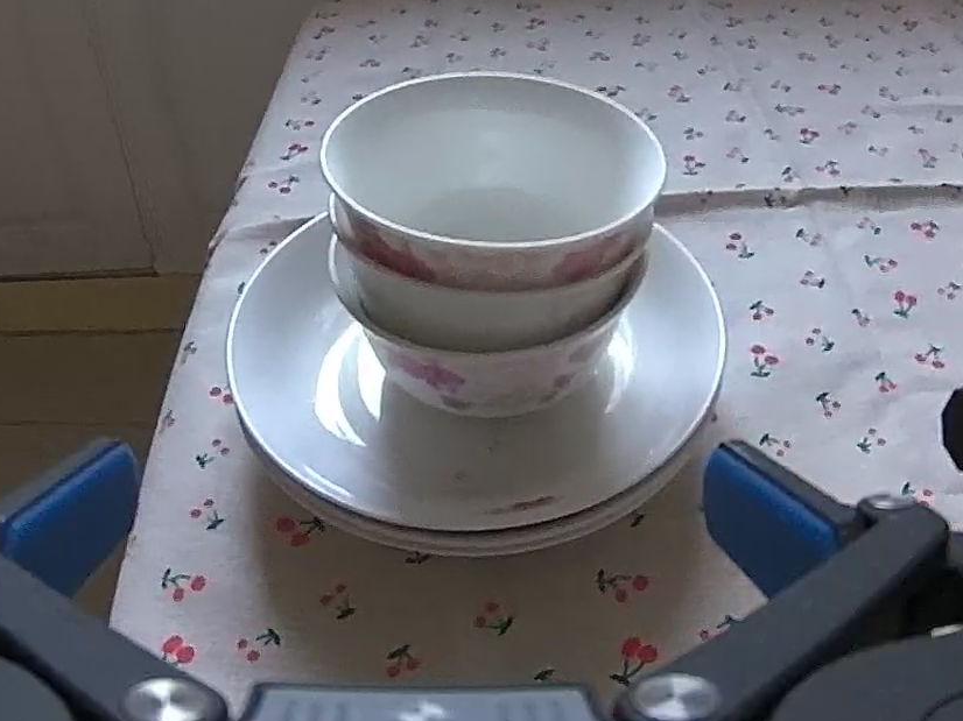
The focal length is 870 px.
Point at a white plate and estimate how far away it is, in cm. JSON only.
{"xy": [382, 456], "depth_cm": 30.2}
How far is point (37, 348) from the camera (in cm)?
116.8
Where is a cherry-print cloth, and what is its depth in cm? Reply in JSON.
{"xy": [907, 219], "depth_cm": 41.1}
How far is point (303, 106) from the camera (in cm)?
53.7
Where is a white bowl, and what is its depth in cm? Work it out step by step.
Pixel: (428, 313)
Edge pixels: (337, 293), (613, 301)
Size in pixels = sqrt((613 - 337)^2 + (301 - 293)^2) = 276 px
True size: about 8.8 cm
Distance = focal length * true size / size in pixels = 870 * 8.8 / 276 = 27.7 cm
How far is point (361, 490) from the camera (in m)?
0.277
